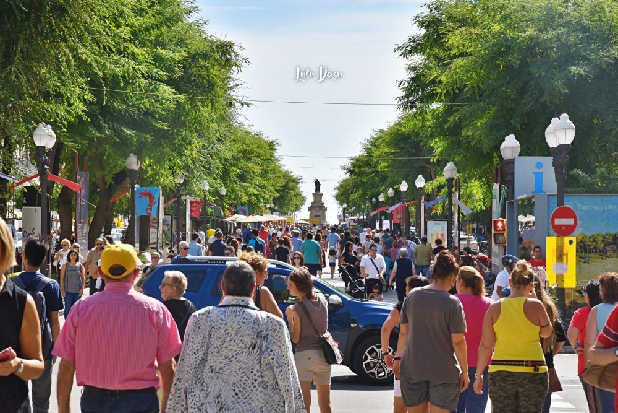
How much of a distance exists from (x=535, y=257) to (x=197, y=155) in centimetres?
2345

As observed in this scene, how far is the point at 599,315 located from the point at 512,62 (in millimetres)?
22648

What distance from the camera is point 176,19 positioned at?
33.8 metres

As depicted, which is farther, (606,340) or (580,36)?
(580,36)

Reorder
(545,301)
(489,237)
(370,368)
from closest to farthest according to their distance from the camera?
(545,301)
(370,368)
(489,237)

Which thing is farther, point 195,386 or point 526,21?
point 526,21

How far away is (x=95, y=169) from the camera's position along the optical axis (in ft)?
111

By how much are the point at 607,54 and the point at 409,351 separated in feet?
75.8

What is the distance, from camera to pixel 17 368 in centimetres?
420

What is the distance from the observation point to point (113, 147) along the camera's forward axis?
98.1 feet

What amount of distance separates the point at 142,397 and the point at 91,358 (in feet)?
1.21

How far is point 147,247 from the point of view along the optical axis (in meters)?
43.1

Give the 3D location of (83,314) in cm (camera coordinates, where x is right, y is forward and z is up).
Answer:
(-131, 510, -63)

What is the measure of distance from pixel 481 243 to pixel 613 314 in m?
49.2

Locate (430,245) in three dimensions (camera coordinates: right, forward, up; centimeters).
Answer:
(343, 2483, -110)

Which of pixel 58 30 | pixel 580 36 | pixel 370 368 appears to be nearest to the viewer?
pixel 370 368

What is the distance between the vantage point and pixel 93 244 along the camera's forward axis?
3516 centimetres

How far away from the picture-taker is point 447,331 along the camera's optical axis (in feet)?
21.7

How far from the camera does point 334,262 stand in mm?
33125

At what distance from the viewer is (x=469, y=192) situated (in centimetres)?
4516

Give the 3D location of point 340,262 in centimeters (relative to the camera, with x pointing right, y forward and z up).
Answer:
(89, 2508, -159)

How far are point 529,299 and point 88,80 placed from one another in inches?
887
